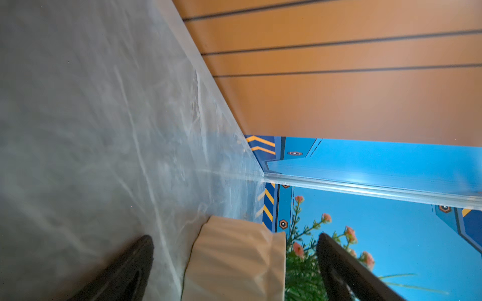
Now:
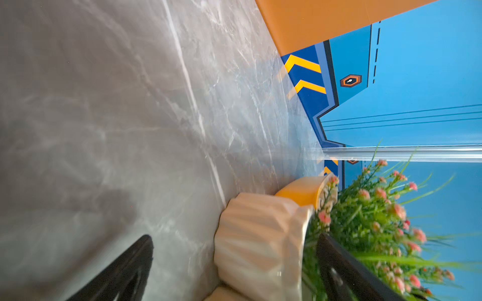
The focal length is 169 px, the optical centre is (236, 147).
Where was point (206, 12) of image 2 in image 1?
[199, 213]
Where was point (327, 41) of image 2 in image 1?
[284, 137]
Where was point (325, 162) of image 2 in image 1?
[266, 184]
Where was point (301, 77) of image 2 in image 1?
[258, 145]
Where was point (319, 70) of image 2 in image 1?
[274, 145]
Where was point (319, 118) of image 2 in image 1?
[266, 162]
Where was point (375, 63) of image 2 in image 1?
[313, 150]
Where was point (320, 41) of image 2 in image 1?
[279, 136]
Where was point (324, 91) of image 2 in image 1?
[274, 153]
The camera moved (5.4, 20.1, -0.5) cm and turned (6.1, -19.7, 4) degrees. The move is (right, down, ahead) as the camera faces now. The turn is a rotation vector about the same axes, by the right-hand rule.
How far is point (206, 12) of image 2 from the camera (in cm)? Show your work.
In image 1: (199, 213)
Lens distortion: small, but non-square pixels can throw off triangulation
Estimated depth: about 16.3 cm
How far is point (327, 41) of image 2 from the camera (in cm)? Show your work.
In image 1: (284, 137)
Lens distortion: small, but non-square pixels can throw off triangulation
Estimated depth: about 33.4 cm
